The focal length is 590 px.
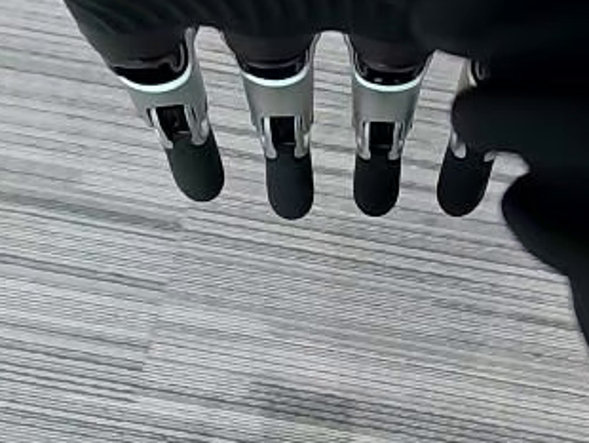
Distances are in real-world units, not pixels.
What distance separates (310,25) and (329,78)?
0.677m

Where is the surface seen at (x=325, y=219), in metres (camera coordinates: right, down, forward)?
(0.035, -0.001, 0.659)

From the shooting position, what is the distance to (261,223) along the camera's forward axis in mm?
658

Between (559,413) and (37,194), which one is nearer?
(559,413)

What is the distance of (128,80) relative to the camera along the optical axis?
0.433 feet

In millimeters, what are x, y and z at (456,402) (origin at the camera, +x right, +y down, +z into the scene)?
(161, 177, 559)

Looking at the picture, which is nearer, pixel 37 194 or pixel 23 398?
pixel 23 398

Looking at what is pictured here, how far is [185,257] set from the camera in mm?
639

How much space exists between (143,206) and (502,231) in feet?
1.292

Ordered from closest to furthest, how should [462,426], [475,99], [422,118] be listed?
[475,99] < [462,426] < [422,118]

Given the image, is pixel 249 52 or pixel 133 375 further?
pixel 133 375

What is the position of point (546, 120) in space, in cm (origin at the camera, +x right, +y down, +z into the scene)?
(2.6, -1.0, 6.4)

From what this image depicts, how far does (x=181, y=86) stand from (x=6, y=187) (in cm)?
61.4

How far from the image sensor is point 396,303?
2.002 feet

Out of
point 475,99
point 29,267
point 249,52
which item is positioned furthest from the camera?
point 29,267

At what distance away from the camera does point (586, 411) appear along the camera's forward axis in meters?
0.553

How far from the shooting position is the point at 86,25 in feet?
0.353

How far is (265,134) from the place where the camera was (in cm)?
17.8

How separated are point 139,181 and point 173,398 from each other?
250 mm

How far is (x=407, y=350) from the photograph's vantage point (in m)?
0.585

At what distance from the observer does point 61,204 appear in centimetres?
67.3

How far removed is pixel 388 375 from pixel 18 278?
1.296ft

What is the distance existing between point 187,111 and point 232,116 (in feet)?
1.911
